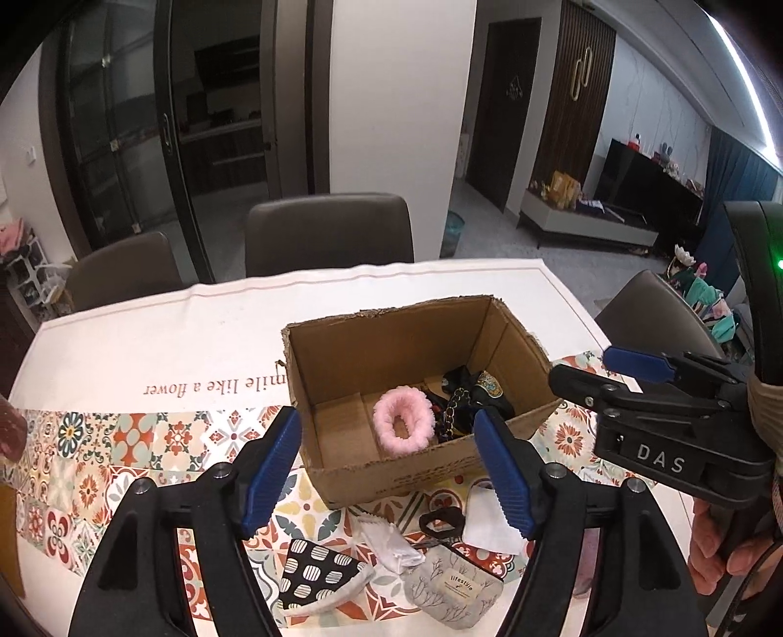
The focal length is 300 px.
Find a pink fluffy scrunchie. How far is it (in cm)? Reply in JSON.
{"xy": [409, 403], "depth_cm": 34.2}
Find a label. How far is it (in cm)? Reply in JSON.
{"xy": [455, 584], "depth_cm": 22.4}
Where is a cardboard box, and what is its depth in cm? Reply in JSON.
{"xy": [341, 361], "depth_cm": 32.8}
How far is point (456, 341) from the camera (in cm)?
36.5
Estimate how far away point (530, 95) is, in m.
1.773
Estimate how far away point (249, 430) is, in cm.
34.8
